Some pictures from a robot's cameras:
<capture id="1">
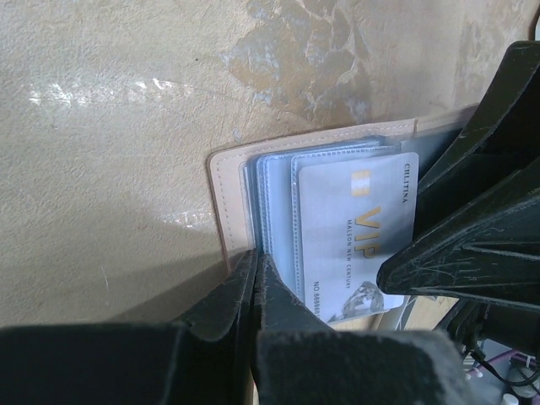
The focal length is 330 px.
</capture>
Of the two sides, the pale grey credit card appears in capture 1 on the right.
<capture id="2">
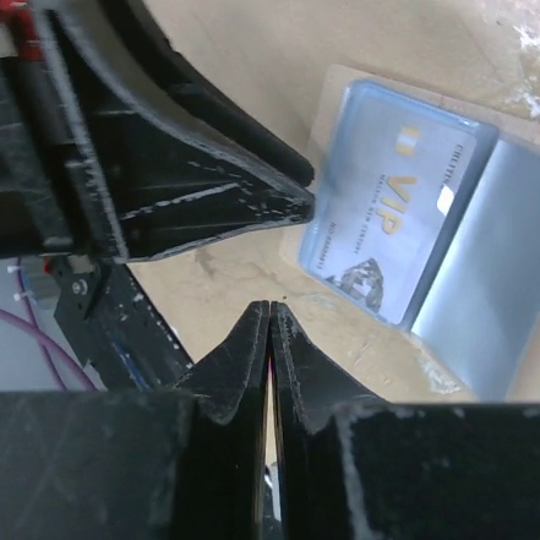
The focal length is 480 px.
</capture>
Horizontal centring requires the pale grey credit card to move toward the left.
